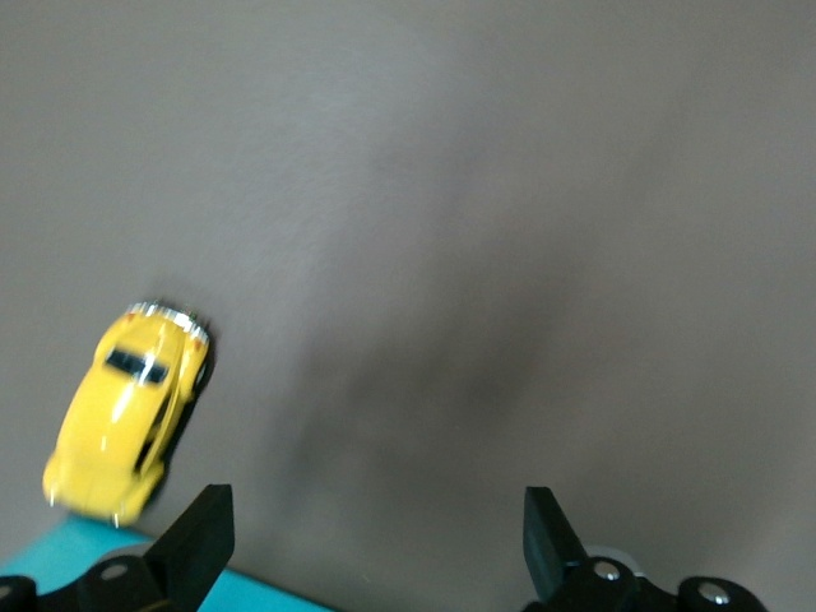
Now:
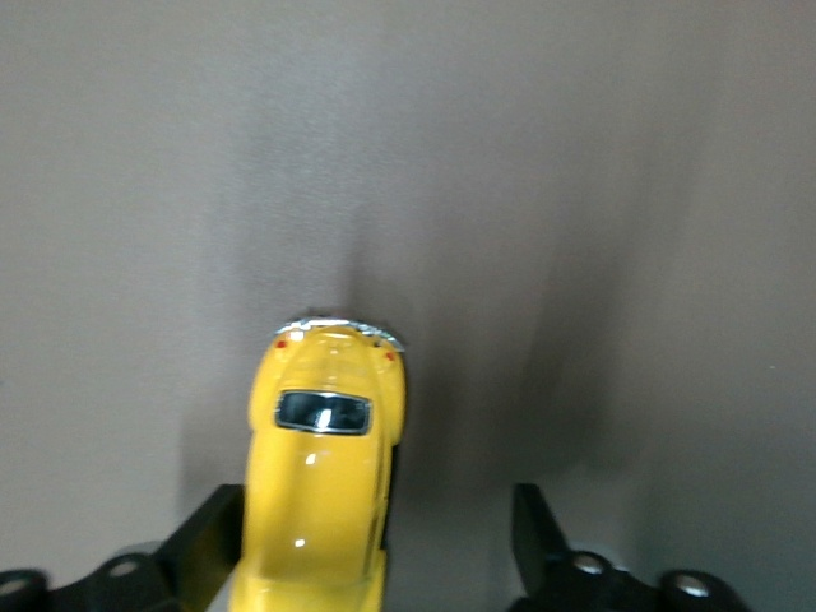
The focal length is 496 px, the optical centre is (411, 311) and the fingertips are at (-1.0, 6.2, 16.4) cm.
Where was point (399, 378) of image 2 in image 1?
[199, 359]
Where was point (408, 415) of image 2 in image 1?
[205, 385]
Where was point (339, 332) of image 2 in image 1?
[170, 319]
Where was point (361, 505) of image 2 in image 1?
[141, 428]
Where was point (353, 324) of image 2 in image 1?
[182, 316]
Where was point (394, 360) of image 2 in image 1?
[199, 347]
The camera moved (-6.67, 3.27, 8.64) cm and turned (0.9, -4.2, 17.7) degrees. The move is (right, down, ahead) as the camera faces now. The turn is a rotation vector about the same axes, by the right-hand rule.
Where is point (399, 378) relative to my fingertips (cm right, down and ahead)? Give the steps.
Match in image 1: (199, 359)
Lens distortion: small
Corrected for the turn = (199, 359) rotated by (-0.9, 4.2, -17.7) degrees = (265, 421)
Shift in x = 265 - 399 = -134 px
Pixels from centre = 265 - 411 = -146 px
Depth = (focal length * move right - pixels from centre * move ahead) / shift = (496 * (-6.67) - (-146) * 8.64) / (-134) = (-3308.32 - (-1261.44)) / (-134) = -2046.88 / (-134) = 15.3 cm
Right of the camera = (x - centre x) * depth / focal length = (399 - 411) * 15.3 / 496 = -0.4 cm
Down from the camera = (y - centre y) * depth / focal length = (378 - 311) * 15.3 / 496 = 2.1 cm
Offset = (right, down, depth) - fingertips = (-0.4, 2.1, 15.3) - (-1.0, 6.2, 16.4) = (0.6, -4.1, -1.1) cm
Between the fingers? no
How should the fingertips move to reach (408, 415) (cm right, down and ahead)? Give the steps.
Match in image 1: (205, 385)
Lens distortion: small
Corrected for the turn = (205, 385) rotated by (-0.9, 4.2, -17.7) degrees = (278, 443)
Shift in x = 278 - 408 = -130 px
Pixels from centre = 278 - 411 = -133 px
Depth = (focal length * move right - pixels from centre * move ahead) / shift = (496 * (-6.67) - (-133) * 8.64) / (-130) = (-3308.32 - (-1149.12)) / (-130) = -2159.2 / (-130) = 16.6 cm
Right of the camera = (x - centre x) * depth / focal length = (408 - 411) * 16.6 / 496 = -0.1 cm
Down from the camera = (y - centre y) * depth / focal length = (415 - 311) * 16.6 / 496 = 3.5 cm
Offset = (right, down, depth) - fingertips = (-0.1, 3.5, 16.6) - (-1.0, 6.2, 16.4) = (0.9, -2.7, 0.2) cm
Between the fingers? no
